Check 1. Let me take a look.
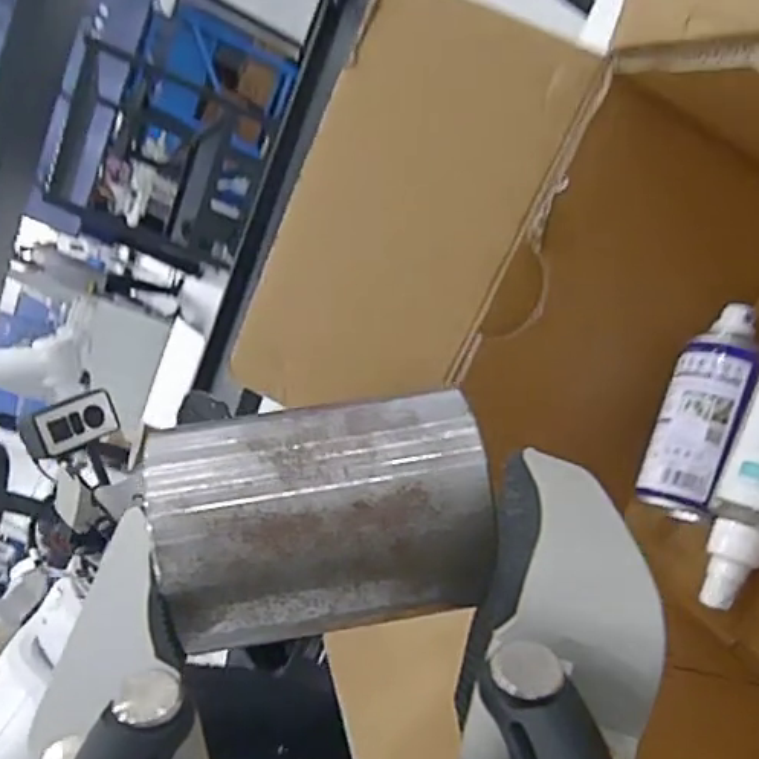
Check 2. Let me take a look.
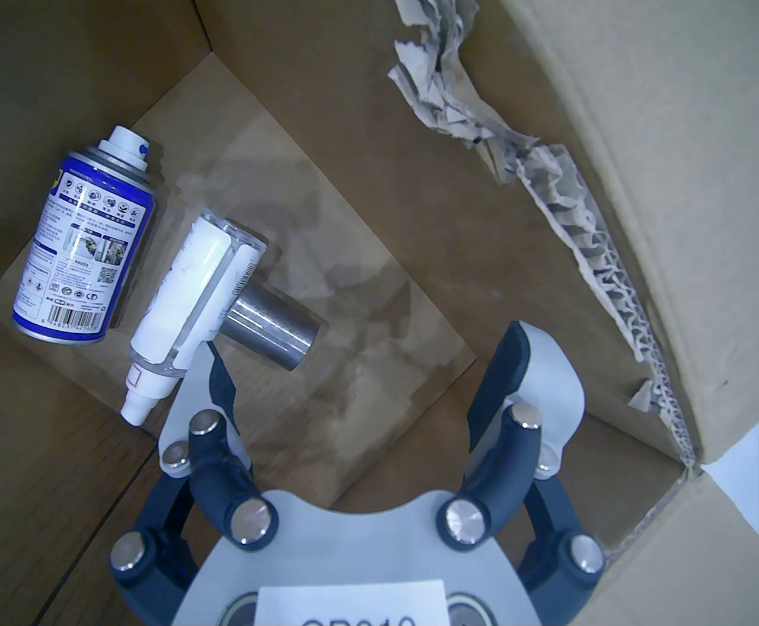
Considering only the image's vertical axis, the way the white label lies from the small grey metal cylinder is down.
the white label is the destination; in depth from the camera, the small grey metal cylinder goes closer
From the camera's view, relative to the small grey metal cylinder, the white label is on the right.
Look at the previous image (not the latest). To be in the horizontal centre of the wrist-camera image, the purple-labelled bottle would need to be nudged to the left.
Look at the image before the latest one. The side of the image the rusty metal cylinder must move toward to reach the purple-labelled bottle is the right.
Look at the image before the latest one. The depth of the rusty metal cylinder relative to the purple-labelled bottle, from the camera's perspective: closer.
